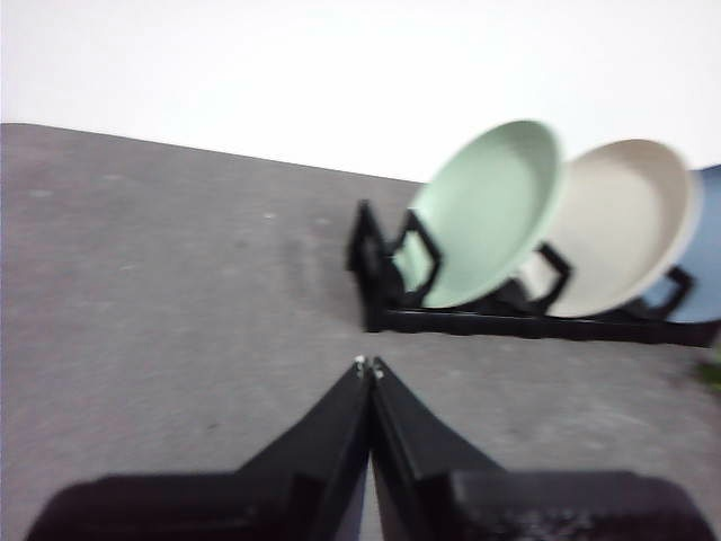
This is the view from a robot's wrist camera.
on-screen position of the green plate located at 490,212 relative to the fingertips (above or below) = above
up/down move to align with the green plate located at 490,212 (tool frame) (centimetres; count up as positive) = -4.7
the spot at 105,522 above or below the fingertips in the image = below
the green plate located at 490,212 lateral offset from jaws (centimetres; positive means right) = 11.7
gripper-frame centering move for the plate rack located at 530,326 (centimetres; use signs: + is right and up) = (15.7, -15.3)
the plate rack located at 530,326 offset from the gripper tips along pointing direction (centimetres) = 33.4
